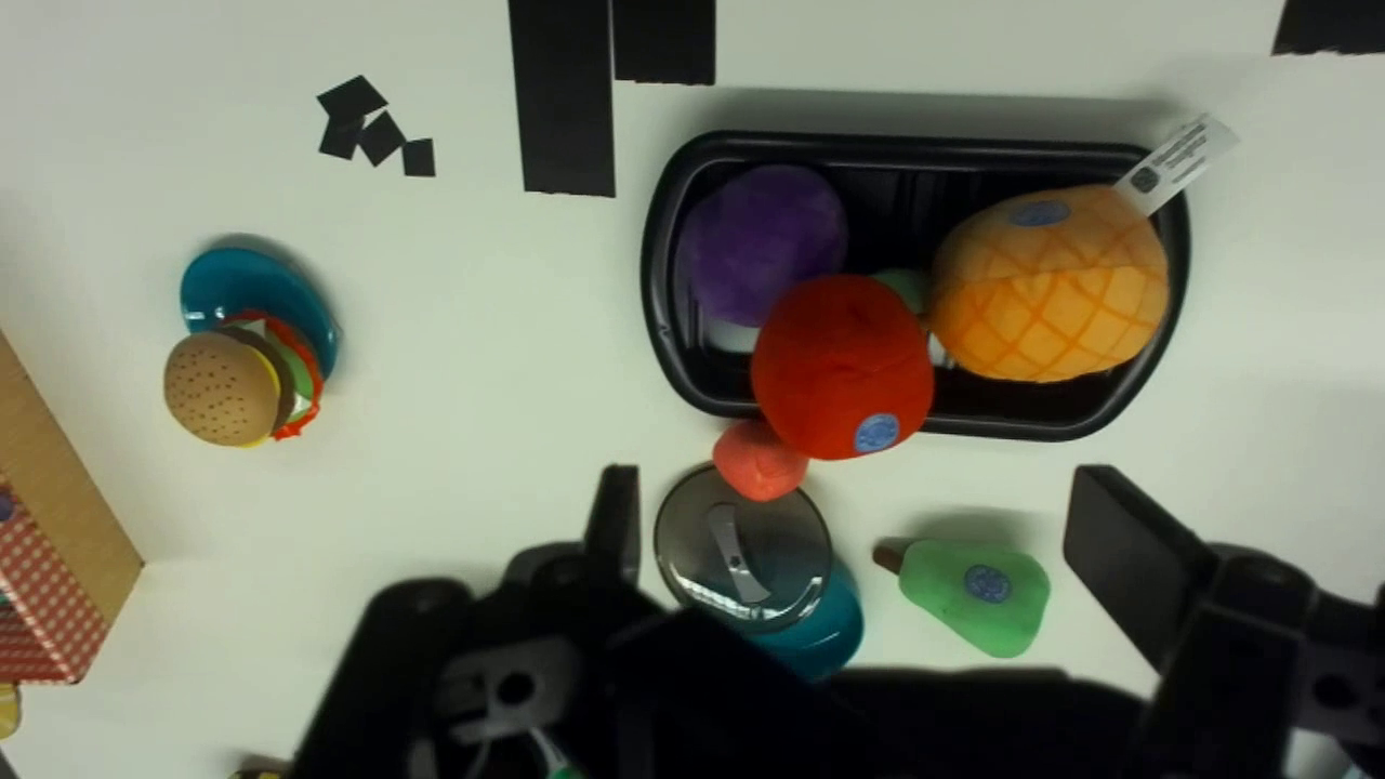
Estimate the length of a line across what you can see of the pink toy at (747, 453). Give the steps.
Physical size ~ 4.9 cm
Endpoints: (723, 433), (791, 491)
Size in the image = sqrt((791 - 723)**2 + (491 - 433)**2) = 89 px
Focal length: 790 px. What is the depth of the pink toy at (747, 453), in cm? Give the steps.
Distance = focal length * physical size / size in the image = 790 * 4.9 / 89 = 43.5 cm
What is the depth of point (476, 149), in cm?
41.8
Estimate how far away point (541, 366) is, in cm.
47.4
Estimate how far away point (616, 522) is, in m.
0.132
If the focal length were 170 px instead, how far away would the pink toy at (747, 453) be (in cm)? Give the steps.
Distance = focal length * physical size / size in the image = 170 * 4.9 / 89 = 9.4 cm
